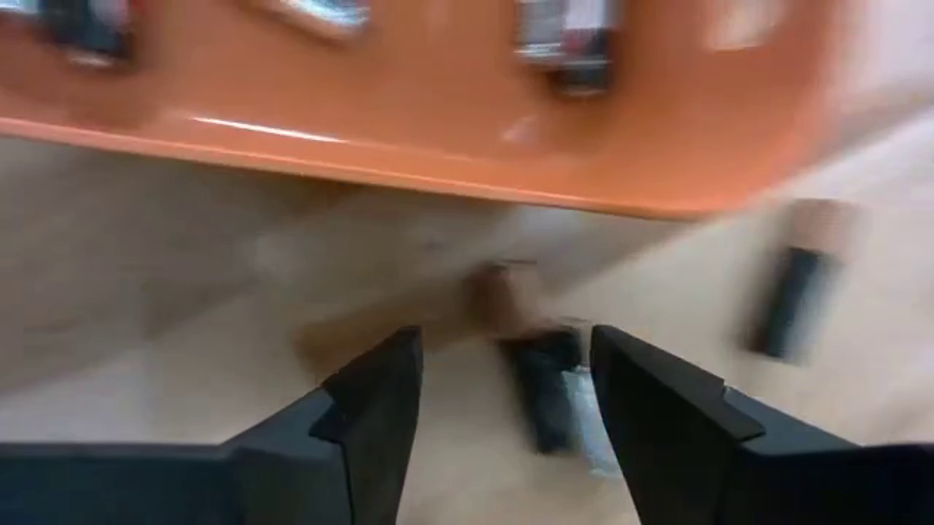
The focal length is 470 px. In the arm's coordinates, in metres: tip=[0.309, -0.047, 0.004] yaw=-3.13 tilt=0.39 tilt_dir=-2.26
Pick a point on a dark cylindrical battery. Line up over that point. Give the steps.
Dark cylindrical battery: pixel (539, 387)
Going straight down, the gripper lands at: (491, 335)
Gap right in the image: about 0.011 m
Gap up in the image: about -0.013 m
Image right, in the arm's axes = (cos(yaw), sin(yaw)) = (cos(-3.13), sin(-3.13)) = (-1.000, -0.012)
Image up, in the arm's axes = (-sin(yaw), cos(yaw)) = (0.012, -1.000)
Move = gap right * image right + gap up * image up = 0.011 * (-1.000, -0.012) + (-0.013) * (0.012, -1.000) = (-0.011, 0.013) m
New position = tip + move = (0.309, -0.047) + (-0.011, 0.013) = (0.298, -0.034) m
Distance to move = sqrt((-0.011)^2 + 0.013^2) = 0.017 m
Lined up before the move (within 0.02 m)? 0.017 < 0.02, so yes
